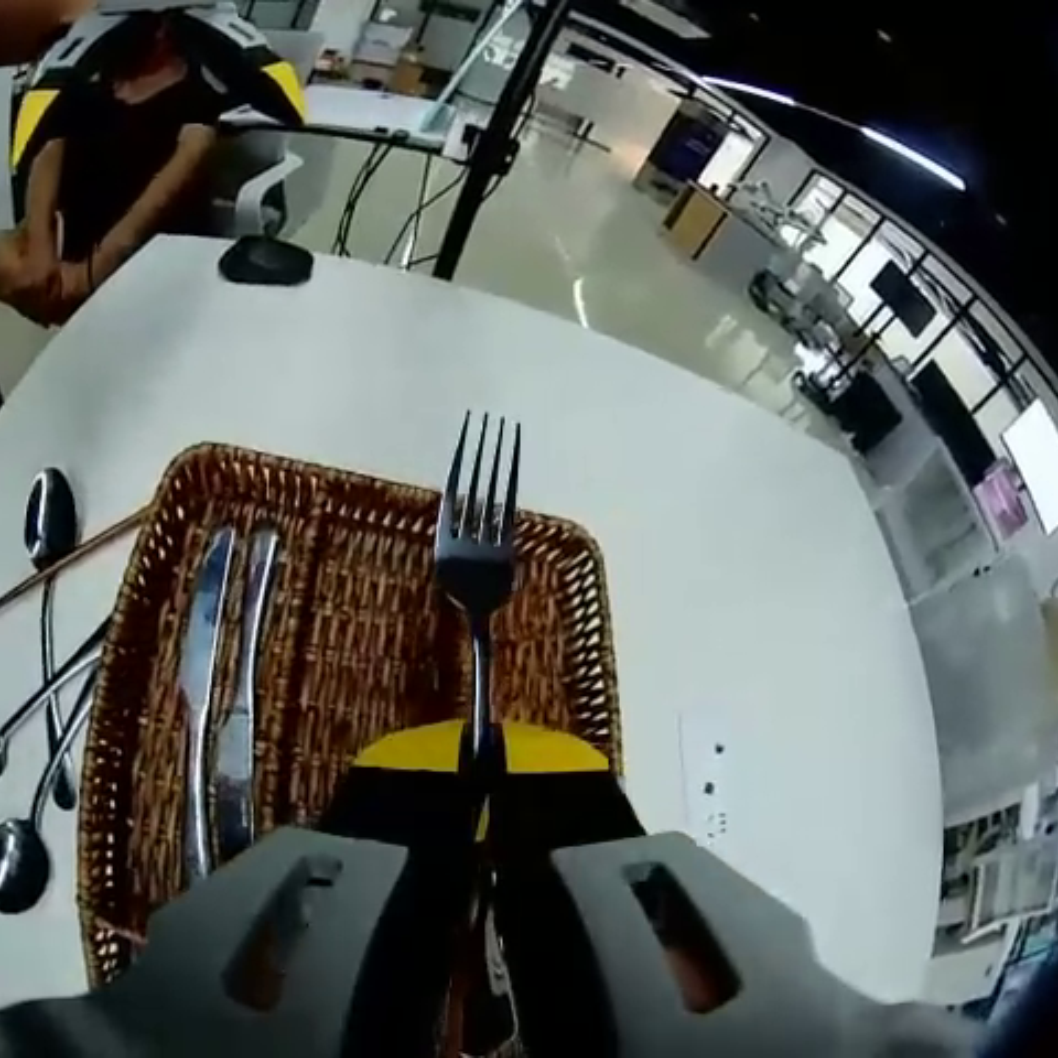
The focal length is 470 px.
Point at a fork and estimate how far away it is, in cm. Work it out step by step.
Position in the image: (472, 541)
Edge pixels: (441, 588), (509, 591)
Size in pixels = √((509 - 441)² + (591 - 588)²) = 68 px
Actual size ≈ 2.0 cm
Depth = focal length × actual size / size in pixels = 470 × 2.0 / 68 = 13.8 cm
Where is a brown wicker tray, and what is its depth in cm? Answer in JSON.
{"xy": [364, 660], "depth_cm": 23.9}
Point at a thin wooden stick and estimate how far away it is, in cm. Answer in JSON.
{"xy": [133, 519], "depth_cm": 23.0}
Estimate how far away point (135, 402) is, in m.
0.273
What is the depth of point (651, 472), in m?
0.415
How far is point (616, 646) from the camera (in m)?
0.302
